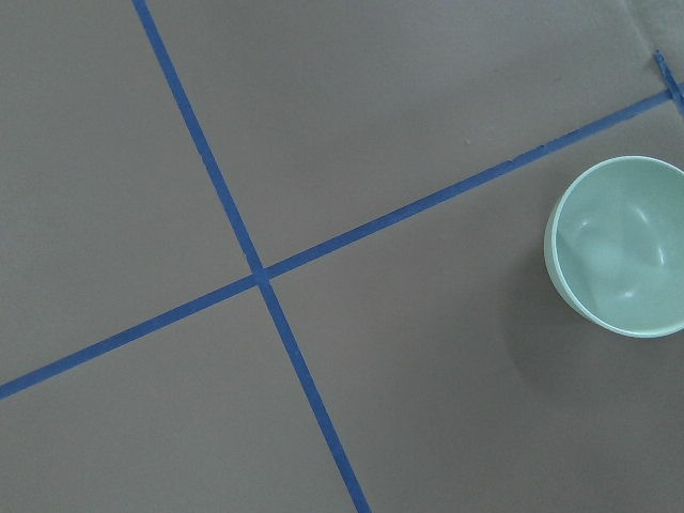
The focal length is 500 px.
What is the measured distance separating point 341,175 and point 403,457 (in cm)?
23.7

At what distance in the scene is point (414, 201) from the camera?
1.385ft

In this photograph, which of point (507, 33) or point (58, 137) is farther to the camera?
point (507, 33)

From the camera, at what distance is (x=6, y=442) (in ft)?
1.253

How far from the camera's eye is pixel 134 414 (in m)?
0.390

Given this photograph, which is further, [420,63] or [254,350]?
[420,63]

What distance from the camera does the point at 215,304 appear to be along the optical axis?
0.403 meters

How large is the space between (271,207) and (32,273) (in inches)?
7.76

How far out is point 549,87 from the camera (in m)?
0.440

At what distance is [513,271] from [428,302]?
7.8 centimetres

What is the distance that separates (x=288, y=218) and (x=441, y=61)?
0.637 feet

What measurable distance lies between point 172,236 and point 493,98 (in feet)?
0.980

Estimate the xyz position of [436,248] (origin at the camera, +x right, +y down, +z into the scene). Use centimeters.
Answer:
(7.9, -0.9, 41.9)

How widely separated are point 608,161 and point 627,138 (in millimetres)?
66

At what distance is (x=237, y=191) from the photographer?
1.356 ft

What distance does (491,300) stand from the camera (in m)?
0.417

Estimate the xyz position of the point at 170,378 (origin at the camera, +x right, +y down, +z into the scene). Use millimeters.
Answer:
(-136, 95, 395)

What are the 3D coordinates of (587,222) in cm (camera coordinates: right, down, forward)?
(20.9, -3.1, 42.5)

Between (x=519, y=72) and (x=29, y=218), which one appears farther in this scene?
(x=519, y=72)

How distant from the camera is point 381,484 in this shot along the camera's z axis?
0.396 meters

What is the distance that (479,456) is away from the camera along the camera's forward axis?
1.323 ft
